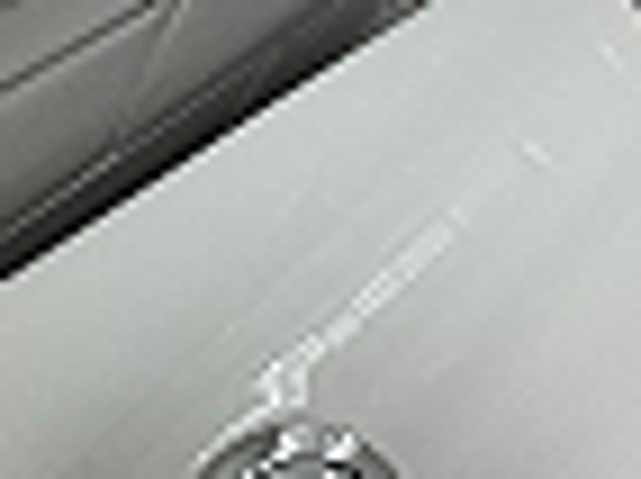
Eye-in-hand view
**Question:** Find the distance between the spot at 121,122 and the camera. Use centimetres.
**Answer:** Close to 23.4 centimetres.

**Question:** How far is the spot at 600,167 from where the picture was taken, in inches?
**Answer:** Estimated at 10.2 inches.

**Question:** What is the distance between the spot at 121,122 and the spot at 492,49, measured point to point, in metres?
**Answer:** They're about 0.119 metres apart.

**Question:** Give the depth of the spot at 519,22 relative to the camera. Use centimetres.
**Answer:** Somewhere near 27.0 centimetres.

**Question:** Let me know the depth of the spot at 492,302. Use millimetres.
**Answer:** That's 225 millimetres.

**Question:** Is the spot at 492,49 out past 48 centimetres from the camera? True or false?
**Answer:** false

